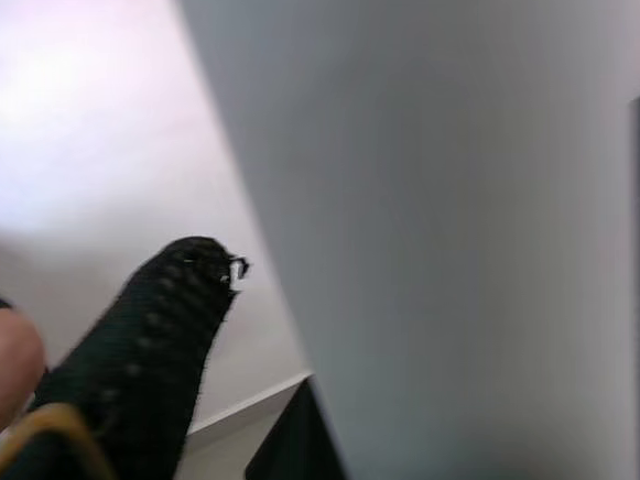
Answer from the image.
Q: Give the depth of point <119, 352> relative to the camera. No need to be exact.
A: Around 66 mm.
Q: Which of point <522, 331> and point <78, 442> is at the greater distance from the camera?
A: Probably point <78, 442>.
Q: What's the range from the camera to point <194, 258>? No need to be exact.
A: Maybe 84 mm.
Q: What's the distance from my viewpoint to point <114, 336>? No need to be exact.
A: Roughly 67 mm from the viewpoint.
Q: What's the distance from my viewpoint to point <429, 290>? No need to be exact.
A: 36 mm from the camera.
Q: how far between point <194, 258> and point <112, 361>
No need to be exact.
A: Looks like 25 mm.
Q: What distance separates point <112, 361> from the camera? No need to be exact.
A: About 65 mm from the camera.
